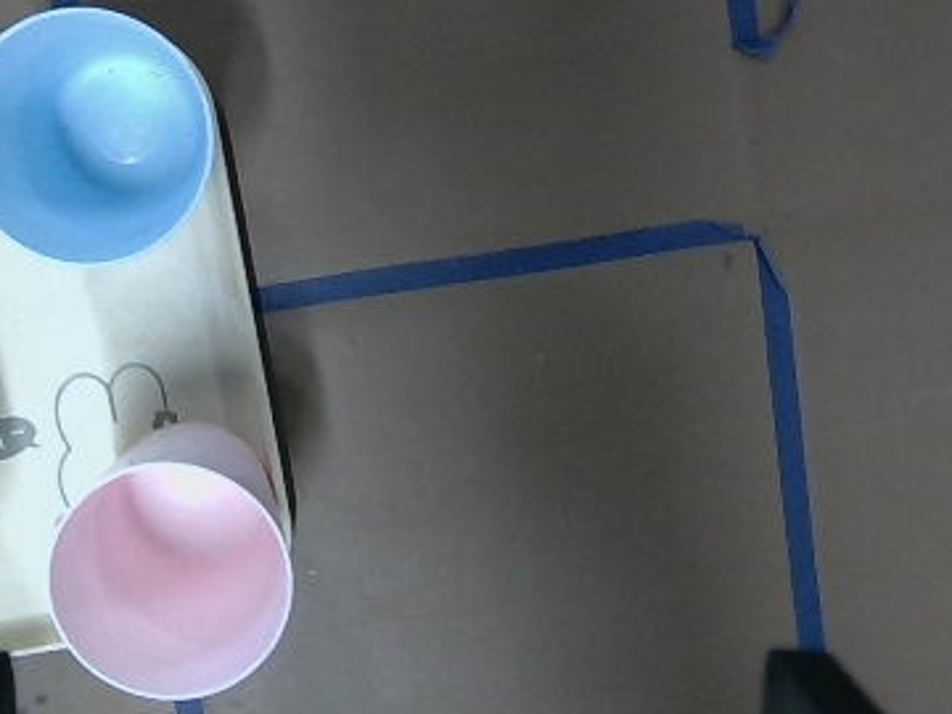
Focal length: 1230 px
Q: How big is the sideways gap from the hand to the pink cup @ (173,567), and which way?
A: 0.06 m to the left, roughly.
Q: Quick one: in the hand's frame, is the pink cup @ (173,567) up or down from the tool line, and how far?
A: Move the gripper 0.10 m down.
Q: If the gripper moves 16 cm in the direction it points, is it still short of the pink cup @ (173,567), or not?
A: Yep
